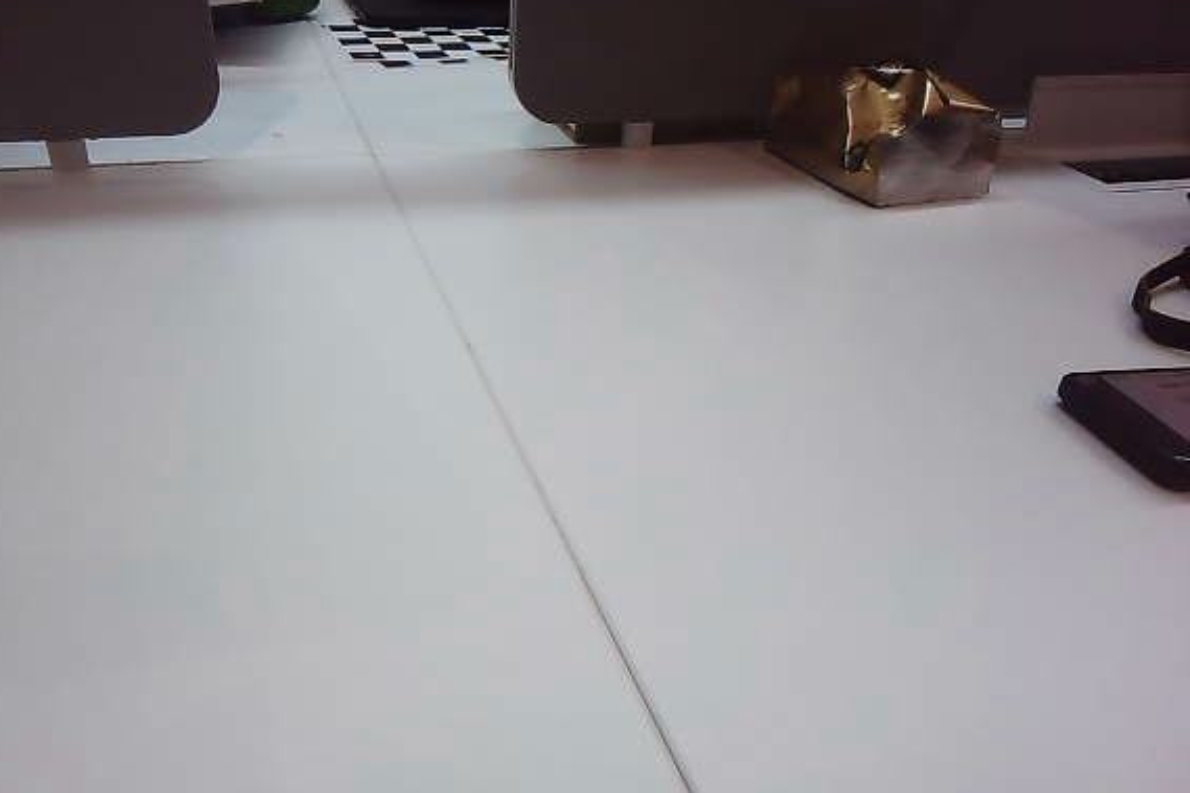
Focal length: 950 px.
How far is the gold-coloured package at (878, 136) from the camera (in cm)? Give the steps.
Physical size ≈ 16.2 cm
Edges: (770, 136), (1000, 136)
Size in the image = 1000 − 770 = 230 px
Distance from the camera = focal length × physical size / size in the image = 950 × 16.2 / 230 = 66.9 cm
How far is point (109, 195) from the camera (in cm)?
60.0
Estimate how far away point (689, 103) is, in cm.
72.6
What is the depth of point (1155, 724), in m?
0.283
